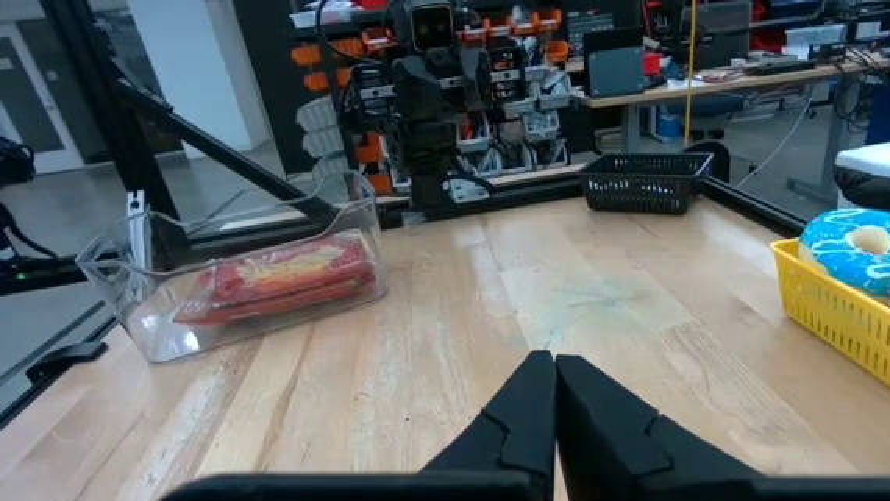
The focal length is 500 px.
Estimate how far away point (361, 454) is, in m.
0.321
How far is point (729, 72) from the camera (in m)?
2.461
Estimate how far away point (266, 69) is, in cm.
380.8
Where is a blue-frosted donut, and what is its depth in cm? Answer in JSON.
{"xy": [865, 242], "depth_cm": 34.0}
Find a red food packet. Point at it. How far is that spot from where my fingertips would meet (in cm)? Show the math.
Where the fingertips would meet: pixel (551, 369), depth ≈ 10.9 cm
Red food packet: pixel (289, 278), depth ≈ 48.0 cm
Ahead = object depth - fingertip depth = 48.0 - 10.9 = 37.1 cm
Right of the fingertips ≈ -21.5 cm
Down from the fingertips ≈ -2.4 cm
Total distance = √(ahead² + right² + down²) = √(37.1² + (-21.5)² + (-2.4)²) = 42.9 cm
